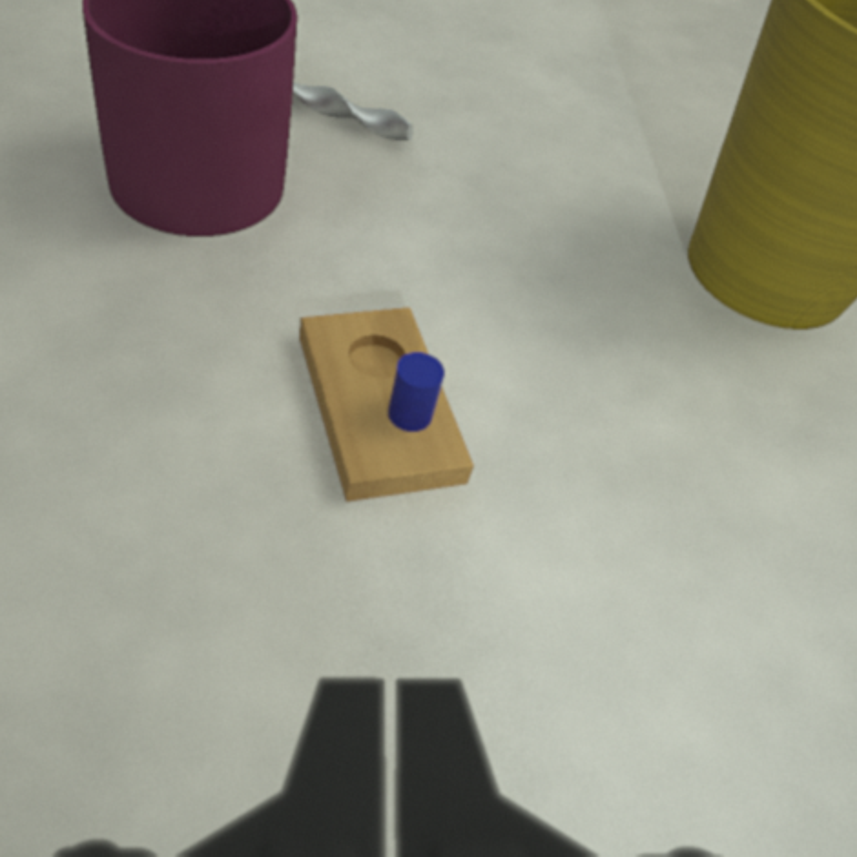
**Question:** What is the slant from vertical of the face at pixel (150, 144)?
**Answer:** About 1 degree.

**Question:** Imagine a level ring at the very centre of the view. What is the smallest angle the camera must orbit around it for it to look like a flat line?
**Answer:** About 50 degrees.

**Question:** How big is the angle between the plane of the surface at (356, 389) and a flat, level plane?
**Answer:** About 0 degrees.

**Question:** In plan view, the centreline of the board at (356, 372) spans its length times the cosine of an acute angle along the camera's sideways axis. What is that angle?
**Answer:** About 73 degrees.

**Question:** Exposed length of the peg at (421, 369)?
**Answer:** About 2 centimetres.

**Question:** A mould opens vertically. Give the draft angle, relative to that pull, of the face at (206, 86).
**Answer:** About 0 degrees.

